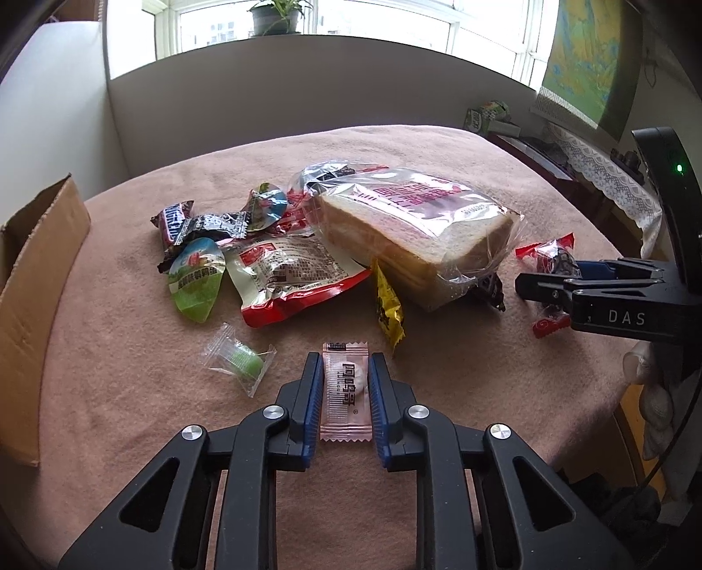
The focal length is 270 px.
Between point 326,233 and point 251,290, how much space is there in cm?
6.1

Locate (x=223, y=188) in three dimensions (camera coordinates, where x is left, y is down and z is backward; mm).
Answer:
(114, -96, -219)

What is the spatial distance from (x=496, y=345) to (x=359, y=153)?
0.793 ft

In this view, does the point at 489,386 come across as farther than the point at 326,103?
No

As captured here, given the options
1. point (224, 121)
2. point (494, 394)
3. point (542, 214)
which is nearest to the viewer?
point (494, 394)

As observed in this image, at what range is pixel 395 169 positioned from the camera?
0.185m

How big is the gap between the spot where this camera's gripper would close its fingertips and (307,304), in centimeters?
3.5

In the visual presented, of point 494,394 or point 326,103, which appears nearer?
point 494,394

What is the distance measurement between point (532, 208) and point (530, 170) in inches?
7.07

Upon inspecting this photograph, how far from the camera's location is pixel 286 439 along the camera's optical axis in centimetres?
7.1

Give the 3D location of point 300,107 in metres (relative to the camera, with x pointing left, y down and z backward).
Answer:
(0.121, -0.493, -0.590)

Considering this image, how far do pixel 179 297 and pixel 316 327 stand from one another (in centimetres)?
8.2

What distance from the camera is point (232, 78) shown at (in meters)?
0.464

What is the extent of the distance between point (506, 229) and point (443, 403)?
9.9 cm

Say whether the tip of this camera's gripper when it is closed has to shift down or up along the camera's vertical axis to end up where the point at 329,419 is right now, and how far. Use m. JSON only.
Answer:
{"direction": "down", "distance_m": 0.019}

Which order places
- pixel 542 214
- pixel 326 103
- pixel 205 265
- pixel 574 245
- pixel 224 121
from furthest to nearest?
pixel 326 103 → pixel 224 121 → pixel 542 214 → pixel 574 245 → pixel 205 265

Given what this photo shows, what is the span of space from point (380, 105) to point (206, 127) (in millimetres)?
491

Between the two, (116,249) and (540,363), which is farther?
(116,249)

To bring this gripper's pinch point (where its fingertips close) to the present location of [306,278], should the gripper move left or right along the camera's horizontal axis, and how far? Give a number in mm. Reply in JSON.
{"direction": "left", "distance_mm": 21}

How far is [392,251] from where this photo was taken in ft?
0.423

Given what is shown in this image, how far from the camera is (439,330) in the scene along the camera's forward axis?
0.141 meters

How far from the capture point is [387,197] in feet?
0.474

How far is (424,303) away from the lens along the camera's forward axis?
0.432 feet

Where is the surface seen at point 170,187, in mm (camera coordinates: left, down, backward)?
(183, -110, -224)

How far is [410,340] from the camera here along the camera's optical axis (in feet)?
0.448

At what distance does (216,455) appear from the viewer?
0.061 m

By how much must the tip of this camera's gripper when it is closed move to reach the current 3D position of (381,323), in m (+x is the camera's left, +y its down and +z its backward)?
(-0.018, -0.019, -0.002)
